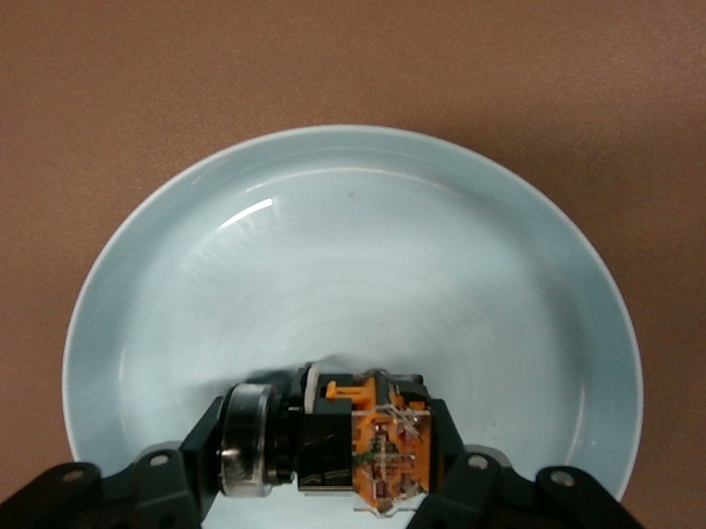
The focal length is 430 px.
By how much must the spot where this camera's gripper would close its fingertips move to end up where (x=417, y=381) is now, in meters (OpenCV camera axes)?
(0.031, -0.024, -0.019)

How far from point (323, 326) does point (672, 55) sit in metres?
0.141

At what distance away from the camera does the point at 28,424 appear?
0.169 meters

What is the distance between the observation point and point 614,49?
5.19 inches

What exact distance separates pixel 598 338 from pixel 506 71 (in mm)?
90

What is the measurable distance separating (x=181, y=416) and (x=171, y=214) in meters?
0.076

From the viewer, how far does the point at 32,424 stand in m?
0.169

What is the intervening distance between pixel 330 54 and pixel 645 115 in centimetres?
10.3

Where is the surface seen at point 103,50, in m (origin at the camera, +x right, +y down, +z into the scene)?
(-0.083, -0.072, 0.139)

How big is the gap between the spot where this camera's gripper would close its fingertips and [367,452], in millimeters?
43

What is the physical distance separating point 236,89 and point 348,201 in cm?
5.2

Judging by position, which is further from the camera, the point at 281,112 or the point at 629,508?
the point at 629,508

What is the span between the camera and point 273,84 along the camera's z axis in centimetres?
13.9

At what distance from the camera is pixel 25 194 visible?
150 mm

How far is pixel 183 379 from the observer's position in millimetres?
157

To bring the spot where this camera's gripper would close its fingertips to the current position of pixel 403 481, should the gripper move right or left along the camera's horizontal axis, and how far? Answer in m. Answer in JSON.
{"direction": "right", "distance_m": 0.024}

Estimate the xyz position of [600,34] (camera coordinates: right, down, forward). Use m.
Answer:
(0.076, -0.073, 0.131)

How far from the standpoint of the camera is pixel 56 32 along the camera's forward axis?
0.139m

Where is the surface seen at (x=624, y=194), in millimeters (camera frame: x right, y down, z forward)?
(89, -25, 140)

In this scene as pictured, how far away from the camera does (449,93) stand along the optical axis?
0.137m

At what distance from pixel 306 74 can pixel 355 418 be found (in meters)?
0.109

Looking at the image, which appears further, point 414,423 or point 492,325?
point 492,325

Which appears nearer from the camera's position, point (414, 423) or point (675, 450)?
point (414, 423)

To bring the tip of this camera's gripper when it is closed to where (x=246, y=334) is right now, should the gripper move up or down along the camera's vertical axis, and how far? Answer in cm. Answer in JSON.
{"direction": "up", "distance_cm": 3.9}

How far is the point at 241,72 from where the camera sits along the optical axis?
13.9 centimetres
